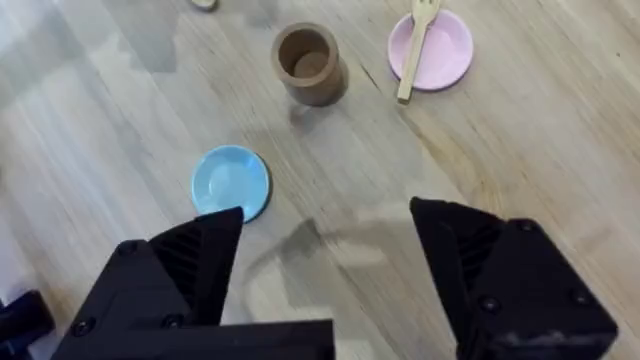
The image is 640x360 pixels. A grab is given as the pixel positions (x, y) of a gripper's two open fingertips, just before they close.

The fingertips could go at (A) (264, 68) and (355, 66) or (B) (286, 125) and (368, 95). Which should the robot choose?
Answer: A

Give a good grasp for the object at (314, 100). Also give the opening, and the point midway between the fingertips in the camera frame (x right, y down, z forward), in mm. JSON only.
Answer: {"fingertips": [[270, 84], [349, 51]], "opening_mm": 79, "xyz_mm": [-14, -99, 340]}

